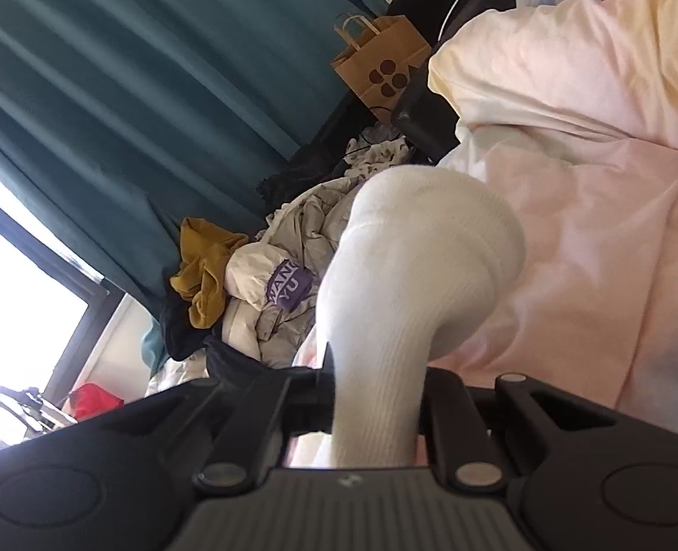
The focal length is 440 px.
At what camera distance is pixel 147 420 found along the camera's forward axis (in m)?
0.077

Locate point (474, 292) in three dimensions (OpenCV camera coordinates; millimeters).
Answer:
(35, 5, 109)

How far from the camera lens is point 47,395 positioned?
1.359m

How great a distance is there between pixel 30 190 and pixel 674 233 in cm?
150.7

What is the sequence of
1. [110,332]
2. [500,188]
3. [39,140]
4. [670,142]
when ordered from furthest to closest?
[110,332], [39,140], [500,188], [670,142]

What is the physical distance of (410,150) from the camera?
1.129 meters

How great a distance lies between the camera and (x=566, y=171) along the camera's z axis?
34.3 centimetres

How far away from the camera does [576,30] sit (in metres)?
0.304

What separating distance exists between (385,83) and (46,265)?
55.02 inches

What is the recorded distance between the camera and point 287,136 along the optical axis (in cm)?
145.2

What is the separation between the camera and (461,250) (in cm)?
11.3

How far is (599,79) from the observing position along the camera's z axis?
0.981ft

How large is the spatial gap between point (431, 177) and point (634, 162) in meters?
0.267

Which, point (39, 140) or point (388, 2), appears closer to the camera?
point (39, 140)

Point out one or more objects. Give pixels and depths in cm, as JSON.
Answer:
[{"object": "teal curtain", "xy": [110, 57], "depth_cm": 120.3}, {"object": "paper bag", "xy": [381, 69], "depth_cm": 125.3}, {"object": "pale pink duvet", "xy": [640, 210], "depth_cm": 25.7}, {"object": "white sock", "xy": [422, 257], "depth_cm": 11.3}]

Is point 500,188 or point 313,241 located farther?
point 313,241

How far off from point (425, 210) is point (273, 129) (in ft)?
4.641

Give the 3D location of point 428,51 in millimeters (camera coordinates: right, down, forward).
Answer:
(272, -681, 1197)
